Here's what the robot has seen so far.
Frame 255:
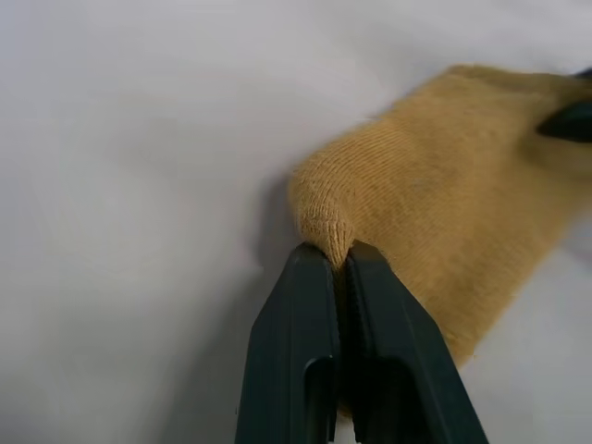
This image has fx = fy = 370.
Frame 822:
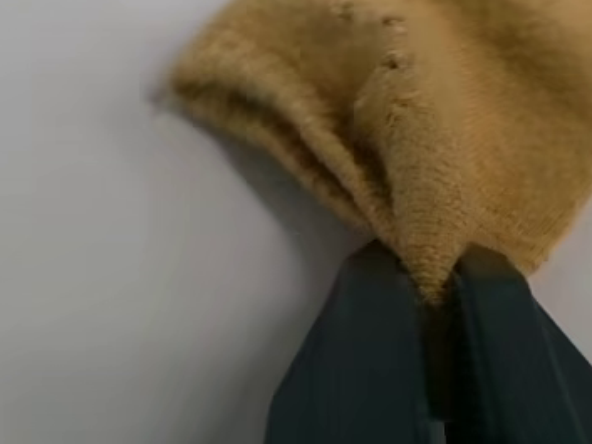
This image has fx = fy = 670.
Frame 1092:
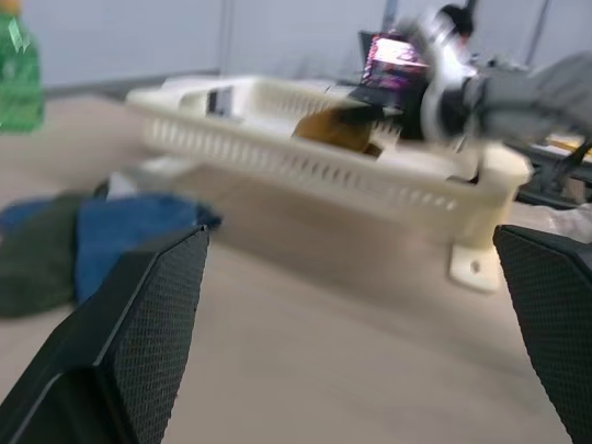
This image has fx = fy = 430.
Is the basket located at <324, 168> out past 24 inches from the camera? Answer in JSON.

{"result": false}

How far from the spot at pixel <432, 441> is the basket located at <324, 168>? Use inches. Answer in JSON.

{"result_in": 7.7}

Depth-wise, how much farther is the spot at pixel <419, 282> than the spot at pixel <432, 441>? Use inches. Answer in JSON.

{"result_in": 5.6}

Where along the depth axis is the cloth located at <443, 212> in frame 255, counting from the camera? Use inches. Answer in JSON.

{"result_in": 4.6}

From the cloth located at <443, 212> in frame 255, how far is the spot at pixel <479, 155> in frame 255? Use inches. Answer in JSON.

{"result_in": 1.4}

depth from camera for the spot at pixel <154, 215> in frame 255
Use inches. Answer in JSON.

{"result_in": 3.8}

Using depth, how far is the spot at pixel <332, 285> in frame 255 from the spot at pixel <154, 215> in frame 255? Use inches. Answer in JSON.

{"result_in": 2.1}

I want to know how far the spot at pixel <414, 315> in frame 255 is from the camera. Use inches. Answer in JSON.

{"result_in": 2.6}

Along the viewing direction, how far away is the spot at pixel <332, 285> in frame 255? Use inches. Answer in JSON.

{"result_in": 2.9}

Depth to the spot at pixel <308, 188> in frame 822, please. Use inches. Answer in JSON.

{"result_in": 3.9}

